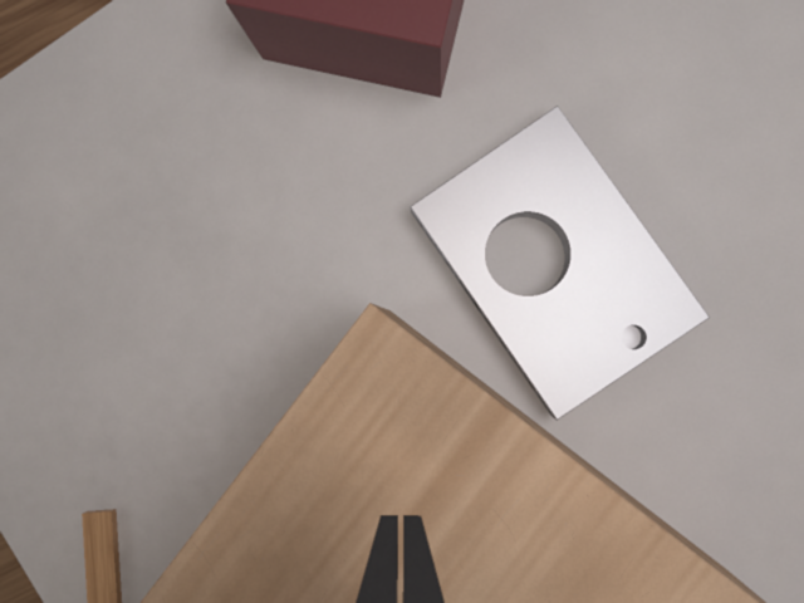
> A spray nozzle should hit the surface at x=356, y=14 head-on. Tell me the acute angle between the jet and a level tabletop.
90°
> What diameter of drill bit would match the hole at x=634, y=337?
0.4 inches
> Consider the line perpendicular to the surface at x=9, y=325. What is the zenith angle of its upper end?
0°
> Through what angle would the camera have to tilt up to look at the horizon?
86°
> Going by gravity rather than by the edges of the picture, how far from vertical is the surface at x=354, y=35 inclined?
1°
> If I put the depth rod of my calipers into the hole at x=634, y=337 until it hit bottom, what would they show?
0.3 inches
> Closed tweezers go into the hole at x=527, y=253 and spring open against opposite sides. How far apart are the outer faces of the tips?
1.3 inches
